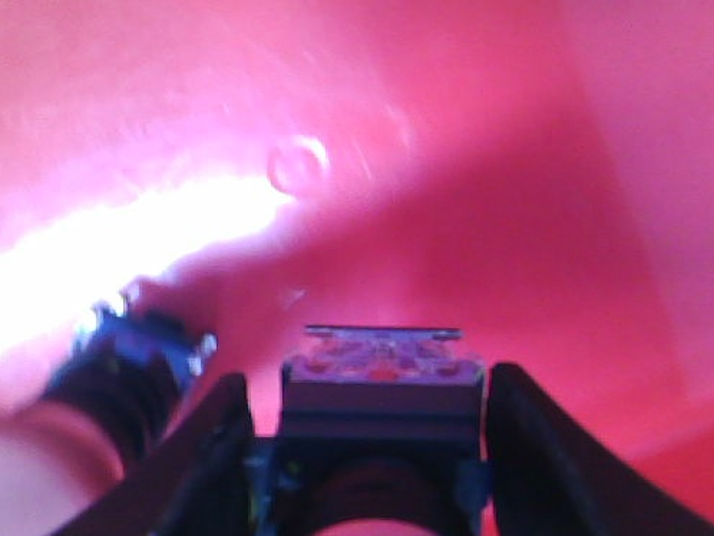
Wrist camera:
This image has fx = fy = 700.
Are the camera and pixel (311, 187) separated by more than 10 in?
Nope
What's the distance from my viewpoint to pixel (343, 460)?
Roughly 4.0 in
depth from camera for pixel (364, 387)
Roughly 4.2 in
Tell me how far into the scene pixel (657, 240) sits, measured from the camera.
Roughly 7.5 in
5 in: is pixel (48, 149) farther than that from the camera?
Yep
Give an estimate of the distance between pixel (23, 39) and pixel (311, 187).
Roughly 3.2 in
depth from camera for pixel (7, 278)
Roughly 7.5 in
